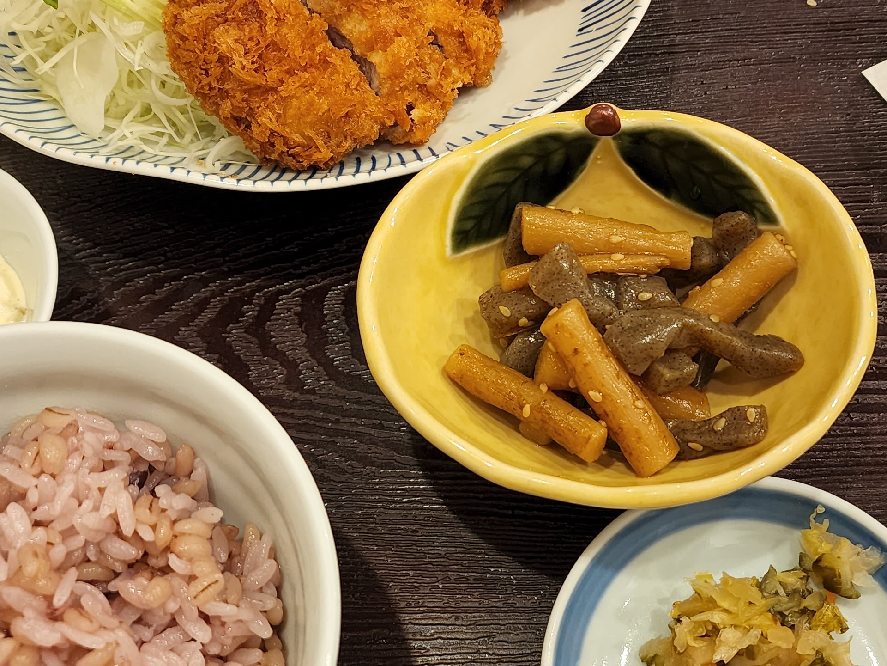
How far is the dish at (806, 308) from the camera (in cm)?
29.5
